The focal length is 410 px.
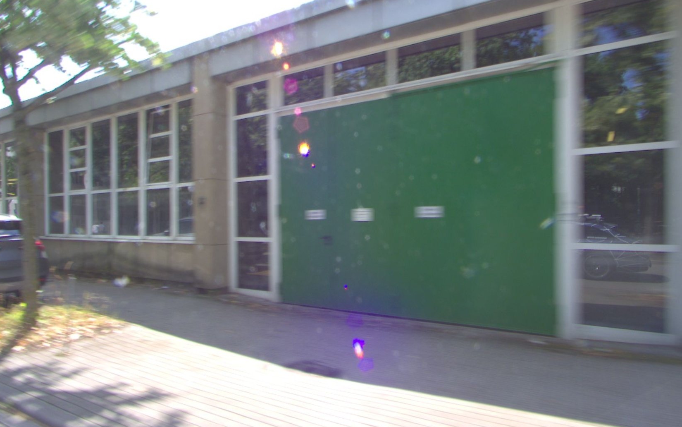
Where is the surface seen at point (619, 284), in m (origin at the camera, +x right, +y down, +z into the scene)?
(3.45, 0.85, 5.16)

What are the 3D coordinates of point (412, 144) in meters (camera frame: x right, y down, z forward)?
(1.10, -1.03, 6.33)

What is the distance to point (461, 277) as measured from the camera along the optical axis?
5955 mm

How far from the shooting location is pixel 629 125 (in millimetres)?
19821

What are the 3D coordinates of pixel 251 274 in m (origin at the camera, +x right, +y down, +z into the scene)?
(-1.95, 1.26, 8.69)

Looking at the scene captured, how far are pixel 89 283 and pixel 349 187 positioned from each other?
7059 millimetres

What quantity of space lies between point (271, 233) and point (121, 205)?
477cm

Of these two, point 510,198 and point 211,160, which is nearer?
point 510,198

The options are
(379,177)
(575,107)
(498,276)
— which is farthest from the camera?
(379,177)

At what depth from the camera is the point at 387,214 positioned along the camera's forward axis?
21.5 feet

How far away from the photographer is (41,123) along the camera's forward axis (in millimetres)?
11121

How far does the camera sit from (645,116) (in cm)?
1886

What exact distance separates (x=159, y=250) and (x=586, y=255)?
27.0 ft

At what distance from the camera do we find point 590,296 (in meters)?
5.87

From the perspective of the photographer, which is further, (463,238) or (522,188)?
(463,238)

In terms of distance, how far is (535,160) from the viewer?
5.50 meters

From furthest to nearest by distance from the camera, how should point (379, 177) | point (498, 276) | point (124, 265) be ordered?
point (124, 265) > point (379, 177) > point (498, 276)

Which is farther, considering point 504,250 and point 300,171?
point 300,171

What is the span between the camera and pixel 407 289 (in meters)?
6.34

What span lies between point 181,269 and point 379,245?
4661 millimetres

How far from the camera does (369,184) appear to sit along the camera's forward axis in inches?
263

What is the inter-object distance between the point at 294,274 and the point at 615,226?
487cm

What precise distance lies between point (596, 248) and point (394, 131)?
10.3ft
